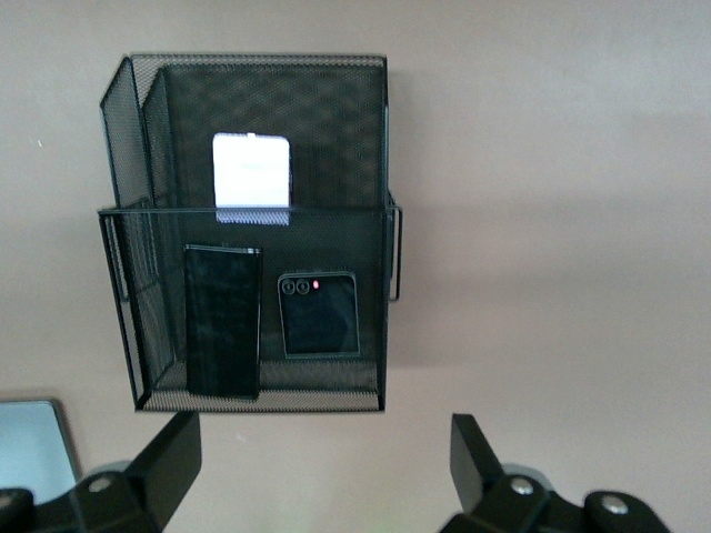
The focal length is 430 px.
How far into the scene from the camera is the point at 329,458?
0.614m

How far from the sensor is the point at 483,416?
592 millimetres

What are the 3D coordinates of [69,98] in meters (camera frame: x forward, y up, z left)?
(0.478, 0.191, 0.324)

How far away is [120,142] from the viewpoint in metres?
0.386

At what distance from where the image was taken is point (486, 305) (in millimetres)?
545

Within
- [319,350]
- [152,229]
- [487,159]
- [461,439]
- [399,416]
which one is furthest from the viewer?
[399,416]

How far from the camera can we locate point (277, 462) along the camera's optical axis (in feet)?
2.027

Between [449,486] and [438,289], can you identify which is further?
[449,486]

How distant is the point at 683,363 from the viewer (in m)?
0.566

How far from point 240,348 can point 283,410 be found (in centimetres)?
7.3

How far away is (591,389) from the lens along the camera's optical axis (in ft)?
1.896

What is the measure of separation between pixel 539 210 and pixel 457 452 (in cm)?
43.3

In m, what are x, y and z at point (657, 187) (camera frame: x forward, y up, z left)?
(0.501, 0.096, -0.352)

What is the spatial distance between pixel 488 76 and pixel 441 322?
29.5cm

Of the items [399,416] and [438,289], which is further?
[399,416]

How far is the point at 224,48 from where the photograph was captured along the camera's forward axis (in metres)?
0.462

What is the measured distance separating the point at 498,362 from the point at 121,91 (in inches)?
20.60
